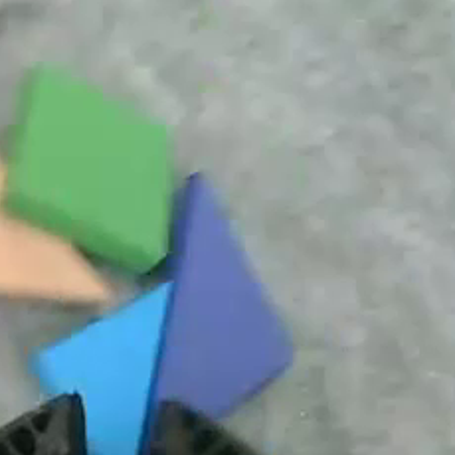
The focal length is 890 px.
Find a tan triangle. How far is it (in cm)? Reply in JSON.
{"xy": [10, 252], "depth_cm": 17.7}
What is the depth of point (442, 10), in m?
0.27
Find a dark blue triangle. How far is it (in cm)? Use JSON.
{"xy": [214, 313], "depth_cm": 19.2}
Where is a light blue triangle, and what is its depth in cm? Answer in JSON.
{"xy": [109, 368], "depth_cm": 17.8}
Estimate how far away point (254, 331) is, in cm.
19.6
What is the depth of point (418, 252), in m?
0.23
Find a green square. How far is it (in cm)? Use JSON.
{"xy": [90, 173], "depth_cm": 18.3}
